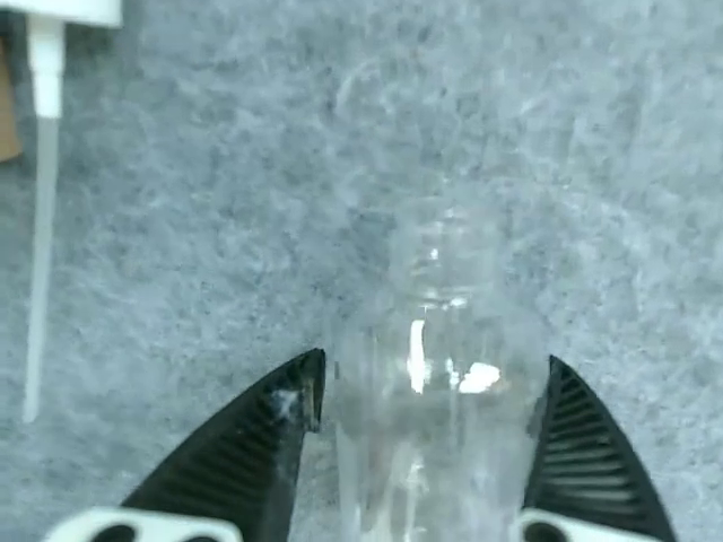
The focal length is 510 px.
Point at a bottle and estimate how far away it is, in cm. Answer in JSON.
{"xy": [443, 367], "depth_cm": 11.7}
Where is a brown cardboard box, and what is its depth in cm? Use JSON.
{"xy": [11, 147], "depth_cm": 10.3}
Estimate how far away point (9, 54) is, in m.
0.10
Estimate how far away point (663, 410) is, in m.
0.13
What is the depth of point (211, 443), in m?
0.09
